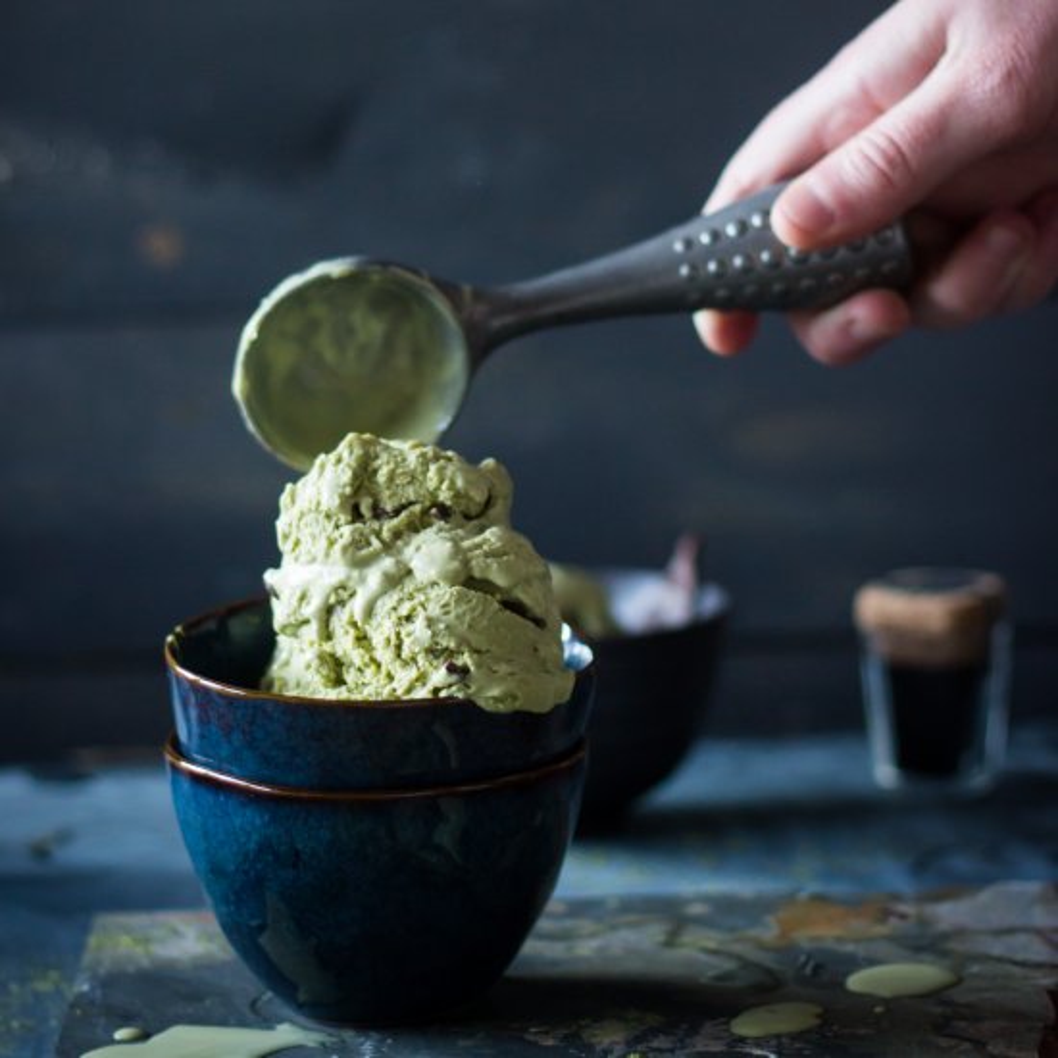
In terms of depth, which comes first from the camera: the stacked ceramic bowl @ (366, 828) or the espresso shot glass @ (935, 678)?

the stacked ceramic bowl

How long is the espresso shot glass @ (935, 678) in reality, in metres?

0.073 m

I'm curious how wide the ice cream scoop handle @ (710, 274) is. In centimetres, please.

2.4 cm

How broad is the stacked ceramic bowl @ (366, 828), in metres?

0.105 m

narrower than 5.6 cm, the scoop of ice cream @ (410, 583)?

nope

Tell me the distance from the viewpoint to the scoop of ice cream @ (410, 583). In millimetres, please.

606 mm

